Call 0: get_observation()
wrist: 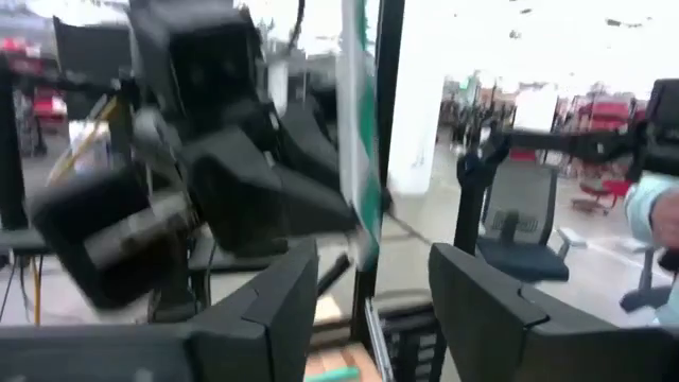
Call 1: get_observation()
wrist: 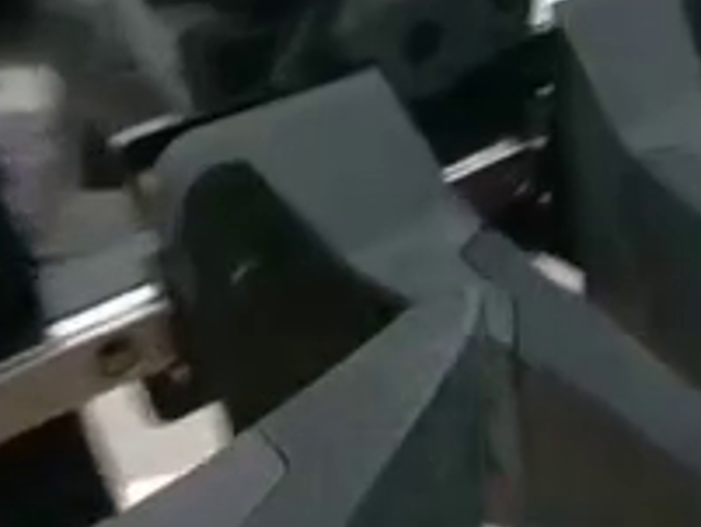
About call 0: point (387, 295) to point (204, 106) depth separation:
71 centimeters
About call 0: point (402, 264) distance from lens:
284 centimeters
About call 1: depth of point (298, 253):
14 centimeters
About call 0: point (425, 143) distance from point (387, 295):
403 centimeters
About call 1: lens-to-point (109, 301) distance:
15 centimeters
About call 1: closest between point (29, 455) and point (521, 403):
point (521, 403)
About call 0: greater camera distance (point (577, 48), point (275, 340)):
point (577, 48)
